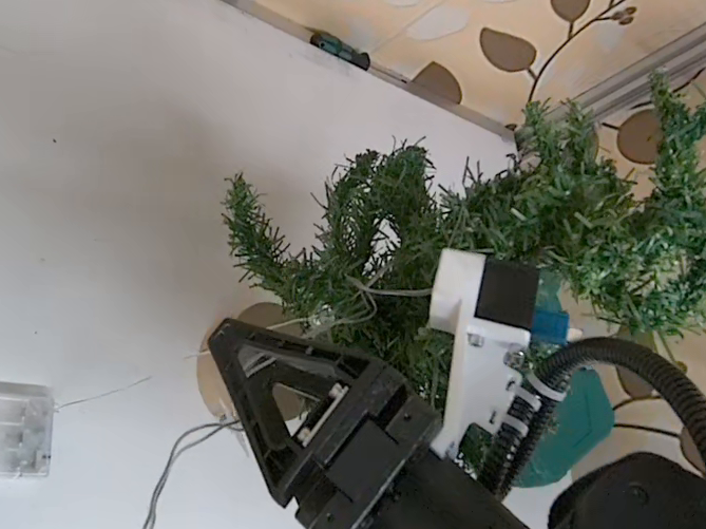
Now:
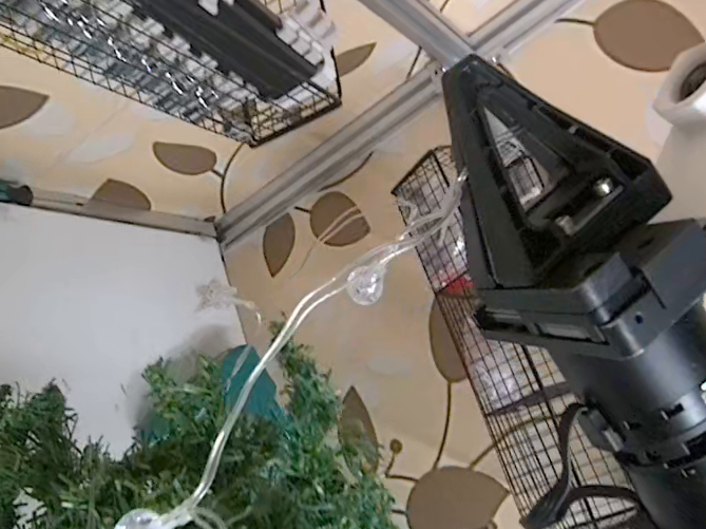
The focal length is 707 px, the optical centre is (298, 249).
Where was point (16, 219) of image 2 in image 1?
[355, 77]
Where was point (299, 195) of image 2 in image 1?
[608, 111]
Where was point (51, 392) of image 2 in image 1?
[418, 150]
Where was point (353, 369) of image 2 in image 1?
hidden
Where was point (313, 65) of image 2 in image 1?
out of view
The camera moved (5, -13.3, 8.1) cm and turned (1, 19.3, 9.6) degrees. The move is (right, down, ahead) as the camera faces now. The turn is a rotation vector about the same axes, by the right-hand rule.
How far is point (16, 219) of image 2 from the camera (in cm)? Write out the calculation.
In image 1: (355, 77)
Lens distortion: small, but non-square pixels can throw off triangulation
Depth ≈ 74.8 cm
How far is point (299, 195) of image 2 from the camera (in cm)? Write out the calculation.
In image 1: (608, 111)
Lens distortion: small, but non-square pixels can throw off triangulation
Depth ≈ 99.4 cm
